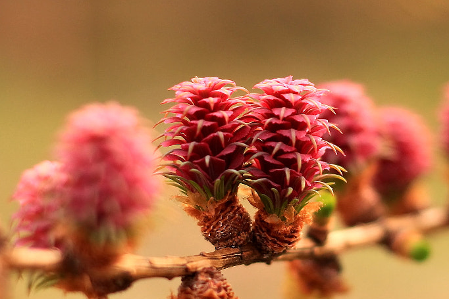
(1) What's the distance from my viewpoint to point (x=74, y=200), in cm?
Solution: The depth is 7.9 cm.
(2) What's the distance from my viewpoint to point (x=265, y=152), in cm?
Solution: The depth is 9.2 cm.
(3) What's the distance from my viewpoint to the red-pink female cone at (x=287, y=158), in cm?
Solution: The depth is 9.2 cm.
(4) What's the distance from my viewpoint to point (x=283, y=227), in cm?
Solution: The depth is 9.5 cm.
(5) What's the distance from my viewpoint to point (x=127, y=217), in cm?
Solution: The depth is 8.0 cm.
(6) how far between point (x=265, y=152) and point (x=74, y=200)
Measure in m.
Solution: That's roughly 0.022 m.
